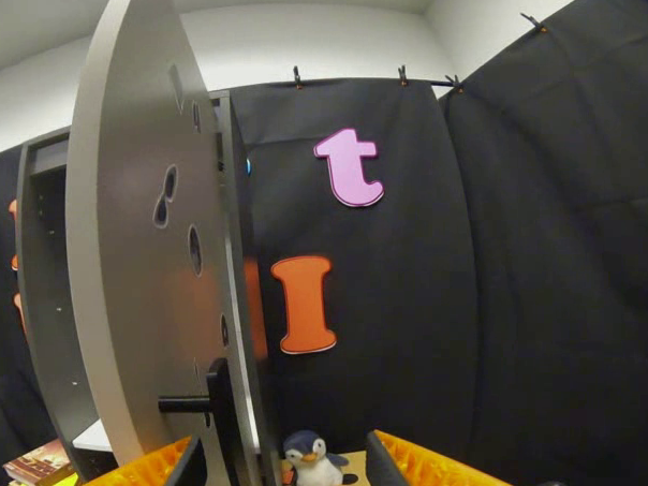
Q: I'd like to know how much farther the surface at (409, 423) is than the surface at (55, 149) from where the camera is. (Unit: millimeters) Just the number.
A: 522
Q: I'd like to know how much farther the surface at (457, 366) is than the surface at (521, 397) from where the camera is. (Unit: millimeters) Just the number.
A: 180
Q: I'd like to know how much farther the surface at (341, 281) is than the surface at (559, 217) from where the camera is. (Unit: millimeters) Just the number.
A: 254
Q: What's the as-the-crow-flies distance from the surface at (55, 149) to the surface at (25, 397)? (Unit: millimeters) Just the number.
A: 1070
